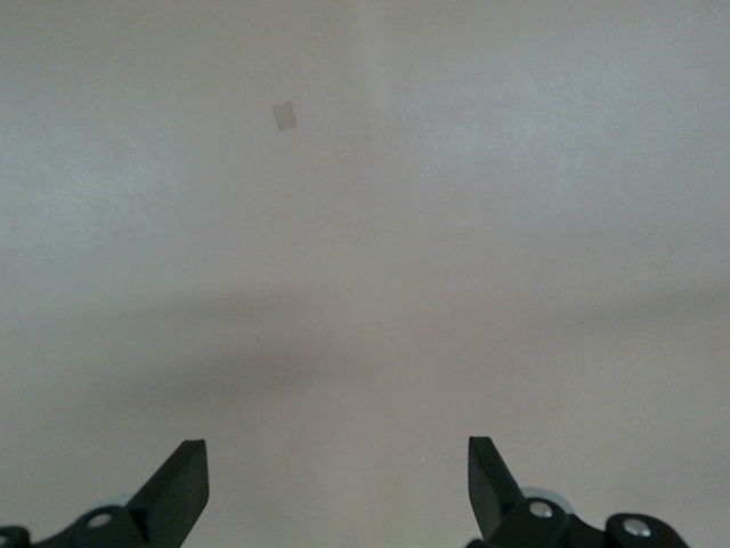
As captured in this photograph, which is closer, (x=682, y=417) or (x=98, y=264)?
(x=98, y=264)

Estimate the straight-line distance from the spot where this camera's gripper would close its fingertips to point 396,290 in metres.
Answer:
0.394

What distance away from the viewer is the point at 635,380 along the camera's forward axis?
0.574 meters

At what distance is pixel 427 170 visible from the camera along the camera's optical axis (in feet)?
1.728

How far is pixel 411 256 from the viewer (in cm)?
54.5

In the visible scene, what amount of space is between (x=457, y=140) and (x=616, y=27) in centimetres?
21.6

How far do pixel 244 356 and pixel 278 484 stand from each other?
18.8cm

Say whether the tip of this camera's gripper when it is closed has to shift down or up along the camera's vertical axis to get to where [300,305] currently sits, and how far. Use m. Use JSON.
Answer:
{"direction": "up", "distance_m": 0.029}

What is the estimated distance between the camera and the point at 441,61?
50.4 centimetres

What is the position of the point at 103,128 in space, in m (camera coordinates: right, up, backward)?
(-0.314, 0.178, -0.518)

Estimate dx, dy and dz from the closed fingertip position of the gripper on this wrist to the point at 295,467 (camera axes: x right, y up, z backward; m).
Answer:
(-0.088, -0.193, -0.433)

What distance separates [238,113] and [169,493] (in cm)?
47.8

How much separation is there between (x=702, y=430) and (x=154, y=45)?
841 millimetres

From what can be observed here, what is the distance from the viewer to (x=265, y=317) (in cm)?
56.0

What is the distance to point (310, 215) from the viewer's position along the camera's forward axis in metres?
0.537

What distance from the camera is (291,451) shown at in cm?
59.3

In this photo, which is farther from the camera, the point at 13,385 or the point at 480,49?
the point at 13,385

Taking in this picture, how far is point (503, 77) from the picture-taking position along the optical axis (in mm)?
507

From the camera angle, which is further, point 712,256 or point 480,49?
point 712,256

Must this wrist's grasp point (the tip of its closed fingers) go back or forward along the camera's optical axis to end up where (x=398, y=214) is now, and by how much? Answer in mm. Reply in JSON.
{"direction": "forward", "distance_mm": 372}

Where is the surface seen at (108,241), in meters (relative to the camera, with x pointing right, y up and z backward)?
(-0.321, 0.046, -0.543)

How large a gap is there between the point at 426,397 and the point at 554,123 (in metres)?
0.373

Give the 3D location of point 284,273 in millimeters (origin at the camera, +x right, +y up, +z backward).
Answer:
(-104, 7, -550)

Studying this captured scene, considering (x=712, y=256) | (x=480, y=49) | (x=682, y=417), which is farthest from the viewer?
(x=682, y=417)

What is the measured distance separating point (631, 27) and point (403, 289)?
0.396m

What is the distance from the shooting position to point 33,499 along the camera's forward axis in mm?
604

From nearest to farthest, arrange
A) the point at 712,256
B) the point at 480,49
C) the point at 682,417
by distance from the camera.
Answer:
the point at 480,49, the point at 712,256, the point at 682,417
